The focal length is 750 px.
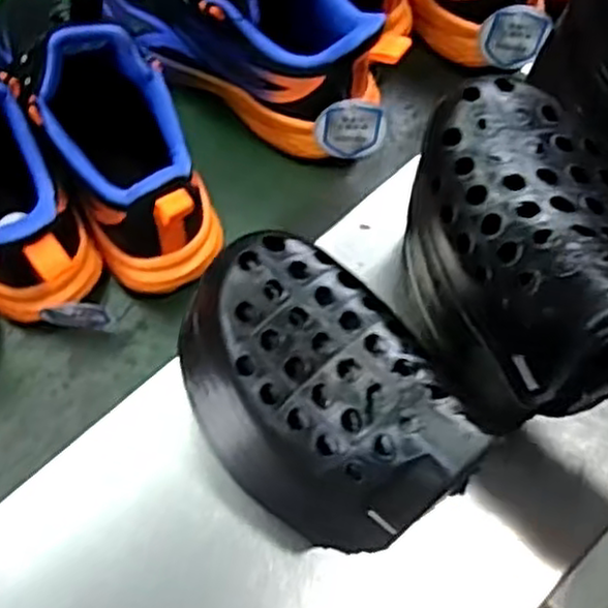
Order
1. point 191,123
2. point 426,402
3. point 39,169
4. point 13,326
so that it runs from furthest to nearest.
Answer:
point 191,123 → point 13,326 → point 39,169 → point 426,402

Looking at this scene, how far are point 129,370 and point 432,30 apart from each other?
333mm

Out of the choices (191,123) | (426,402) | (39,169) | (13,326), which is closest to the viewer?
(426,402)

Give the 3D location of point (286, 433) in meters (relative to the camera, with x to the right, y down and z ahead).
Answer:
(-0.008, 0.057, 0.332)

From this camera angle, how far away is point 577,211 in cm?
32.1

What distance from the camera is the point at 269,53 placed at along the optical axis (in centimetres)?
45.6

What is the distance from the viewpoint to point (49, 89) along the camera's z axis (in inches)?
15.39

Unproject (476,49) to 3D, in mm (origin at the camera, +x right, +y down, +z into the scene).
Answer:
(122, -184, 551)

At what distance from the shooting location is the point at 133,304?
18.96 inches

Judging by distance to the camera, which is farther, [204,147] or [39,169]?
[204,147]

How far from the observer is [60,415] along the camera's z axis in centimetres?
44.9

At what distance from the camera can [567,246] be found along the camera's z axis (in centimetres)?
30.3

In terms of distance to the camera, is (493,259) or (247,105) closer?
(493,259)

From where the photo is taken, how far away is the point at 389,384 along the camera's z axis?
12.49 inches

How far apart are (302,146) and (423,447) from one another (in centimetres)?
26.8

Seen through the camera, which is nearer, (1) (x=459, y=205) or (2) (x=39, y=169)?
(1) (x=459, y=205)

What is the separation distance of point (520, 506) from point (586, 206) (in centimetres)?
20.9

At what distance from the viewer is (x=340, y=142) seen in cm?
50.1

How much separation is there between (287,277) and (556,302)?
11.2 centimetres

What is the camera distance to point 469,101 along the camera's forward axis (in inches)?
13.65

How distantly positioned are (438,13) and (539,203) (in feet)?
0.92

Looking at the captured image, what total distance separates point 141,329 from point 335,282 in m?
0.18

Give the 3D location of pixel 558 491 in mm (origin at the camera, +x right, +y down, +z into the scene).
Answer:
(145, 108, 456)
